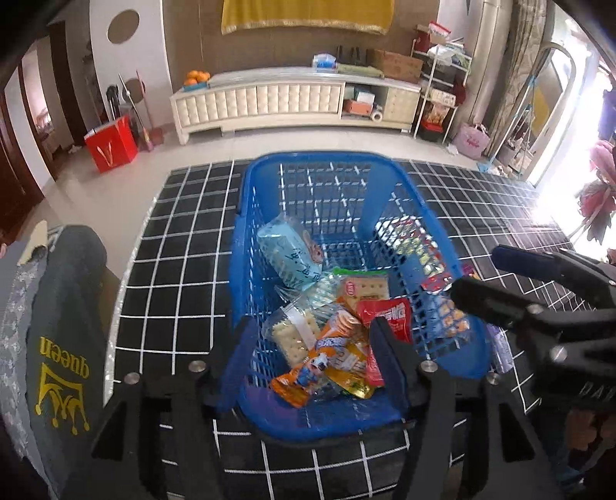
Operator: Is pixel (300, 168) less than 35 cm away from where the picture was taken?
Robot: Yes.
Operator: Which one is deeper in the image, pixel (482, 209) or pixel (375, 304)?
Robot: Pixel (482, 209).
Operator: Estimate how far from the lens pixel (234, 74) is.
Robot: 119.4 cm.
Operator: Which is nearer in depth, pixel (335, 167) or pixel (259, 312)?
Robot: Pixel (259, 312).
